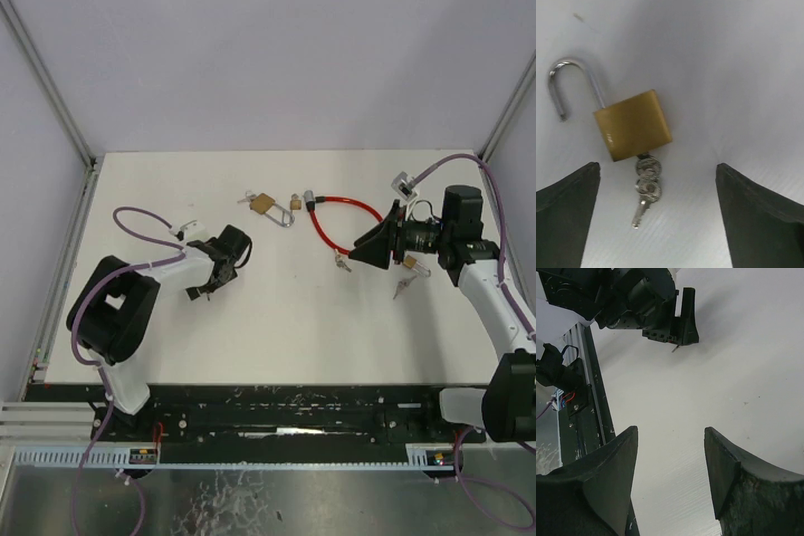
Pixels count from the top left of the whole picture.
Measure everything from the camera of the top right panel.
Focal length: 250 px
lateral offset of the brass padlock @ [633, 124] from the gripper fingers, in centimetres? 1.2 centimetres to the left.
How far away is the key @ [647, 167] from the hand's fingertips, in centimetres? 0.6 centimetres.
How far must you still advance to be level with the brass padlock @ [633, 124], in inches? 0.4 inches.
